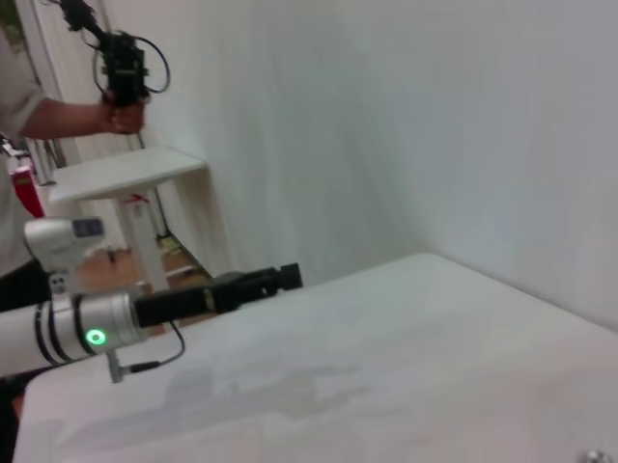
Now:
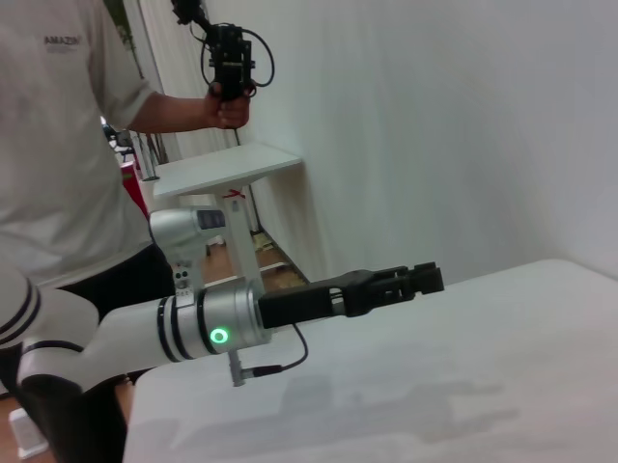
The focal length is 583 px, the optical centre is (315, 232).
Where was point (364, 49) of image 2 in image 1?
[255, 60]
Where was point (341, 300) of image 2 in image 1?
[212, 299]
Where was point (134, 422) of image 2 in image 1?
[21, 424]
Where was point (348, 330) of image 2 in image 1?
[232, 327]
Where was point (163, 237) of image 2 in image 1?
[39, 246]
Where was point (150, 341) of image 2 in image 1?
[27, 345]
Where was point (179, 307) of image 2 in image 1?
[55, 311]
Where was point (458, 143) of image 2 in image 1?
[339, 151]
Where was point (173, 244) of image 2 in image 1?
[49, 252]
